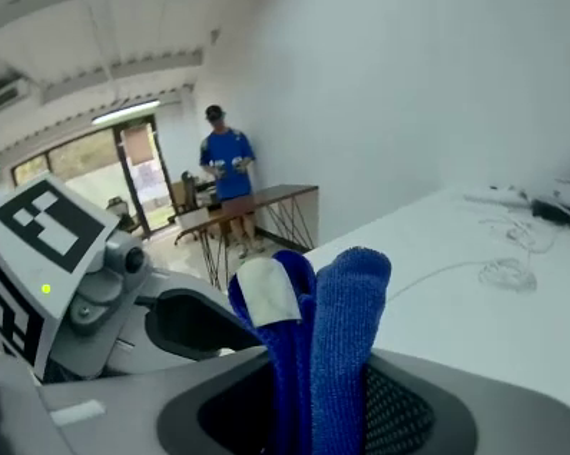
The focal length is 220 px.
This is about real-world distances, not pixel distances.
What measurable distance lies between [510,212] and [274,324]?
2.393 feet

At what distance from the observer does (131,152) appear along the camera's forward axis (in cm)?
390.6

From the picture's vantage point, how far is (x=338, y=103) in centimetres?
111.8

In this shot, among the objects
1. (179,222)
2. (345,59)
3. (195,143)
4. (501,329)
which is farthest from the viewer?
(195,143)

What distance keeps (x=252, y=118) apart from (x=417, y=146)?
5.311 feet

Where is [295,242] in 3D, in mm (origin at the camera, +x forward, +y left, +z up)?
(2094, -102, -145)

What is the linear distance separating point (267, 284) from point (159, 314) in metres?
0.103

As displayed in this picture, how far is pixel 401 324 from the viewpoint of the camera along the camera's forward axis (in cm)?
24.1

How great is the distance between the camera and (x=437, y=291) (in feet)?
0.893

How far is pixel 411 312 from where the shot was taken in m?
0.254

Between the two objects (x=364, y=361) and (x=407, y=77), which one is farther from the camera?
(x=407, y=77)

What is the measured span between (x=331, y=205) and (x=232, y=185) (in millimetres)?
1139

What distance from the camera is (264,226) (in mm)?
2673

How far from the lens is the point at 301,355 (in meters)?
0.086

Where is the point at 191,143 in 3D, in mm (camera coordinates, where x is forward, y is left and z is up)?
(4088, 1864, 1638)

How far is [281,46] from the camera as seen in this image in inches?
52.57

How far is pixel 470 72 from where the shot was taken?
51.9 centimetres

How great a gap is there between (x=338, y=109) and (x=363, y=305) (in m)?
1.291

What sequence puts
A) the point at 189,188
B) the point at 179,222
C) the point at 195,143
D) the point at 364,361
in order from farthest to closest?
the point at 195,143, the point at 189,188, the point at 179,222, the point at 364,361

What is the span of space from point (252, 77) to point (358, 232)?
1.901m

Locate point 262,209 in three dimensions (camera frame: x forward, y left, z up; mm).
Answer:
(2498, 255, 205)

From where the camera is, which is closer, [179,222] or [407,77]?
[407,77]

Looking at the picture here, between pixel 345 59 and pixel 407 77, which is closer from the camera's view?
pixel 407 77
